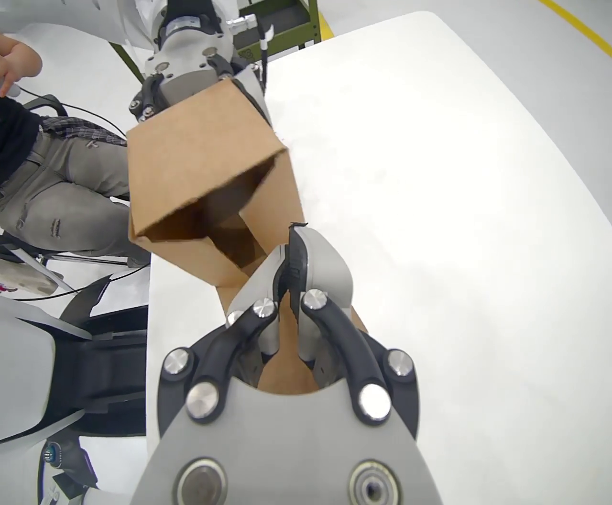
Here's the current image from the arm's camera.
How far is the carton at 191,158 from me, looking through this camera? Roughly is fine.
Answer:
12 cm
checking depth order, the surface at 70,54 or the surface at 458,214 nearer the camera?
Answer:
the surface at 458,214
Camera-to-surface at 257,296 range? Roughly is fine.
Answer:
9 cm
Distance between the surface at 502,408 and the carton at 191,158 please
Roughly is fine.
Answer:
34 cm
